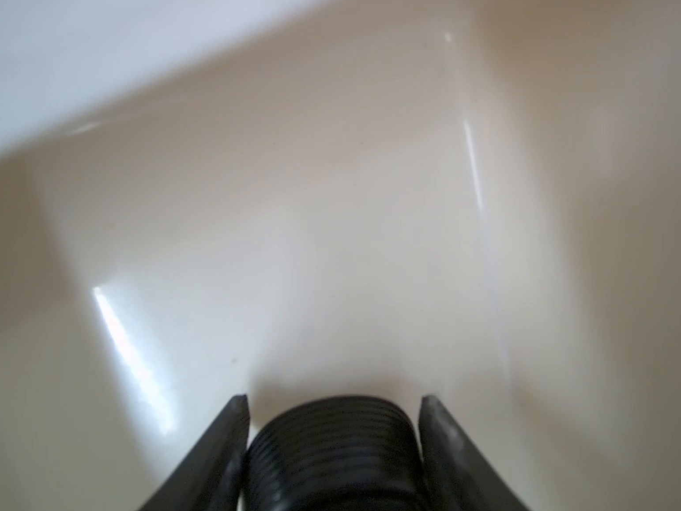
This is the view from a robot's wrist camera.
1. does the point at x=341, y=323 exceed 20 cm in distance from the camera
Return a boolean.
False
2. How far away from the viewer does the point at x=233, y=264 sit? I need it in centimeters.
9.7 cm.
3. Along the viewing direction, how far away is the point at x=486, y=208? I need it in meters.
0.102 m.
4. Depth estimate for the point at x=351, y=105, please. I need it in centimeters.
9.6 cm.
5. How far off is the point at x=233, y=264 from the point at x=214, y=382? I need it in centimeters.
3.8 cm.
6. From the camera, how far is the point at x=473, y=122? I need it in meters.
0.099 m.
